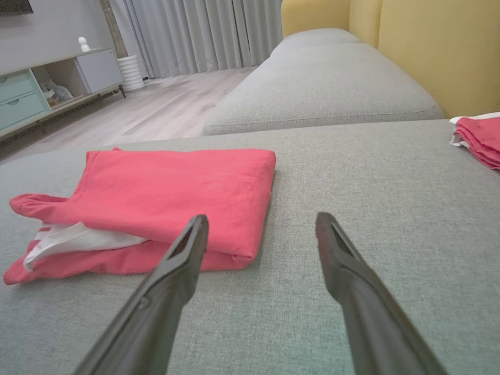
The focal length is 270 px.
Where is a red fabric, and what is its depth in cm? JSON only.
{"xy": [142, 190], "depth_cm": 23.0}
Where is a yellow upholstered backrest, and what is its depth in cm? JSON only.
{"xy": [498, 43], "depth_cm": 44.4}
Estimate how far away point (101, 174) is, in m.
0.276
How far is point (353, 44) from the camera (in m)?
1.217
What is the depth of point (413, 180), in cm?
24.6
